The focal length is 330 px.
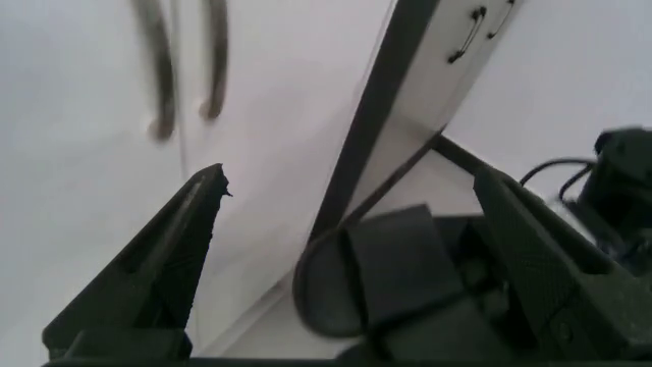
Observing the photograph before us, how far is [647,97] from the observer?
0.81 m
